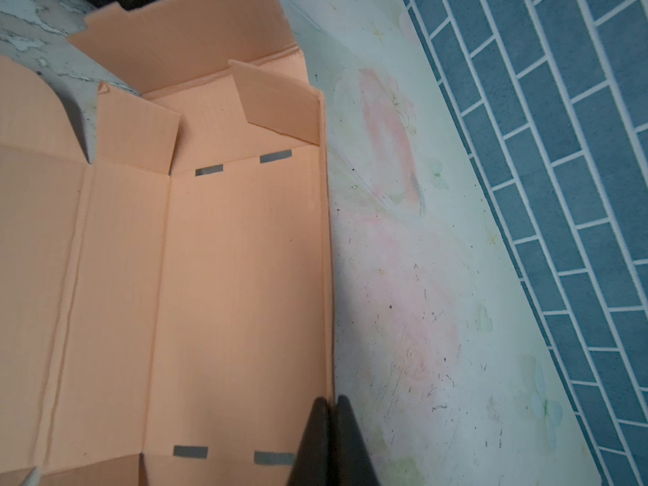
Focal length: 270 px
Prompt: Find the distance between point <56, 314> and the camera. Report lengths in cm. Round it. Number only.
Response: 13

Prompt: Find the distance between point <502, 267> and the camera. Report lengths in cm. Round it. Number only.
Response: 45

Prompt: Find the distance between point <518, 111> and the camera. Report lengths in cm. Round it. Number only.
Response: 41

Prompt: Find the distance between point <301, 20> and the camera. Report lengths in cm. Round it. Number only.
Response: 30

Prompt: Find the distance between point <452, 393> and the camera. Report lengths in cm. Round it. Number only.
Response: 30

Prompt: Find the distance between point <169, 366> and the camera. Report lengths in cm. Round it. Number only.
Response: 15

